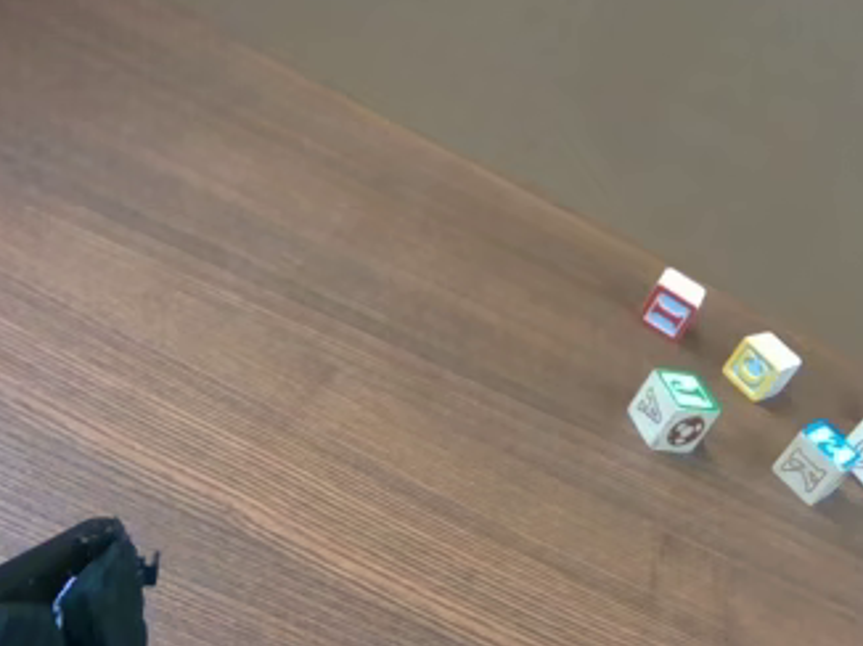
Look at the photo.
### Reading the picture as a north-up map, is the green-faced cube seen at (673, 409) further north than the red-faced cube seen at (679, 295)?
no

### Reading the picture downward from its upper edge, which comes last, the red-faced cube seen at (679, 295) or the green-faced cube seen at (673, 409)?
the green-faced cube

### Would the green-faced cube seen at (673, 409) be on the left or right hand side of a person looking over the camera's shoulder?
right

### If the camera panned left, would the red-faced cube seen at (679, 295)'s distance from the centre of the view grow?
yes

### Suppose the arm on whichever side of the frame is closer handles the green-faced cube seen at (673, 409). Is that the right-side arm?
yes

